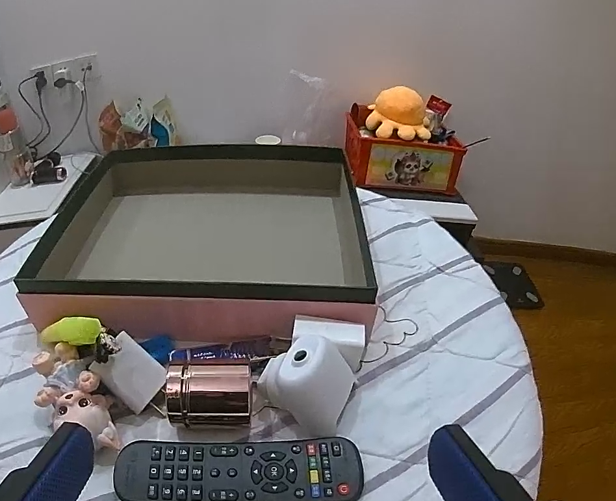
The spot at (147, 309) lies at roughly 27 cm from the camera.
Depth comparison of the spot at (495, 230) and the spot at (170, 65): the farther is the spot at (495, 230).
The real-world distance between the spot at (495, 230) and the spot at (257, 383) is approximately 156 cm.
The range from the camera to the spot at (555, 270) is 164 cm.
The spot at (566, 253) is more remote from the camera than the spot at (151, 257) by 131 cm.
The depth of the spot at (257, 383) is 27 cm.
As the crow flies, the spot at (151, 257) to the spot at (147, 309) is 11 cm.
